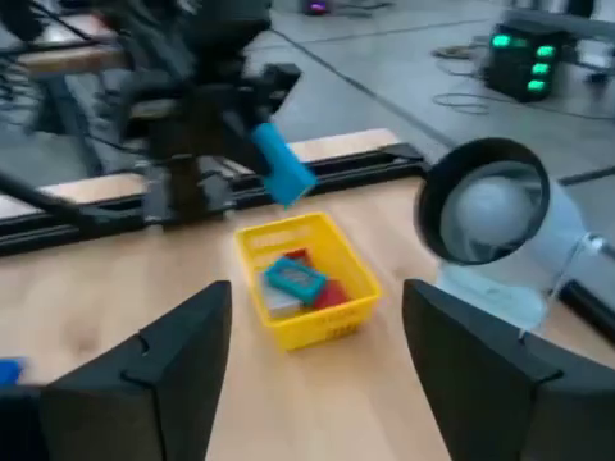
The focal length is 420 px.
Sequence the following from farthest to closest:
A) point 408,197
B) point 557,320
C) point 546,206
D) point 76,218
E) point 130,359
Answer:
point 408,197 → point 76,218 → point 557,320 → point 546,206 → point 130,359

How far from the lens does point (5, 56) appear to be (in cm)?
148.8

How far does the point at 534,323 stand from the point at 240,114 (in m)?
0.34

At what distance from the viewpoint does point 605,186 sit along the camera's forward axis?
2.21 m

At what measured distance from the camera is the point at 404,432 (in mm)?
340

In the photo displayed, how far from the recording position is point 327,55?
4396 millimetres

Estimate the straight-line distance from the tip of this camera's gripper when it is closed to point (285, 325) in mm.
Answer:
267

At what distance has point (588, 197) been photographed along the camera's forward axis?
2.13 m

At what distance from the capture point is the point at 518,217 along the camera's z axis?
34.2cm

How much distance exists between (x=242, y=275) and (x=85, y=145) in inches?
61.76

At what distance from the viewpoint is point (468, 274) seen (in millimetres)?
460

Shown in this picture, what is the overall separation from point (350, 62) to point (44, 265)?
412.6cm

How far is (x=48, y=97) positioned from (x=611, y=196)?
2.63m

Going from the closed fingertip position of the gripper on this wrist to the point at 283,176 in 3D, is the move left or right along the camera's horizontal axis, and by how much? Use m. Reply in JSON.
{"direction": "left", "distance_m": 0.023}

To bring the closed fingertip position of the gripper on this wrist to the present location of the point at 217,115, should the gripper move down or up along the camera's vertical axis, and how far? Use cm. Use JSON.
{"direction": "up", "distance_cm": 10.6}

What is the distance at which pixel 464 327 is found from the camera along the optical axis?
0.08 meters

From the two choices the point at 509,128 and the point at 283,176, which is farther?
the point at 509,128

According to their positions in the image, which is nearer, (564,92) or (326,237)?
(326,237)

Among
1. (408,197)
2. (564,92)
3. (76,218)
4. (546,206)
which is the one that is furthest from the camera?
(564,92)

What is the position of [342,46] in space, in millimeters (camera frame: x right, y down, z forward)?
(389, -2055, 4645)

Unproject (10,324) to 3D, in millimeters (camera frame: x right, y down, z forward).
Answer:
(-327, 104, 437)

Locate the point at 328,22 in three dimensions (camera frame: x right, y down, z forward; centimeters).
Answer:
(27.3, -274.1, 545.4)

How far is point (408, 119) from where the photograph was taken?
2983 millimetres

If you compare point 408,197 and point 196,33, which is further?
point 408,197

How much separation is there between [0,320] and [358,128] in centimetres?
266.7

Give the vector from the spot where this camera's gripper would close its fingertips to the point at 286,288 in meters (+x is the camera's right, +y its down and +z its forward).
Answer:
(-0.027, 0.043, 0.326)

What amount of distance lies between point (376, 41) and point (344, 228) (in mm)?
4791
